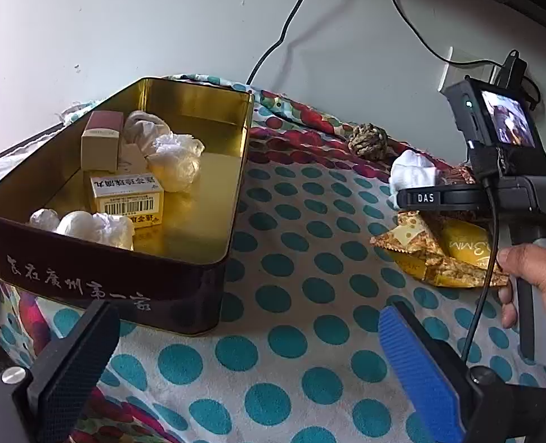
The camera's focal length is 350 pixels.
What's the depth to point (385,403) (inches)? 6.9in.
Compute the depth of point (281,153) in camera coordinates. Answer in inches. 16.9in.
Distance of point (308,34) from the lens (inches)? 20.5in.
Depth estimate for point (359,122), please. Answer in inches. 22.7in.
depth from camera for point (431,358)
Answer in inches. 3.2in.
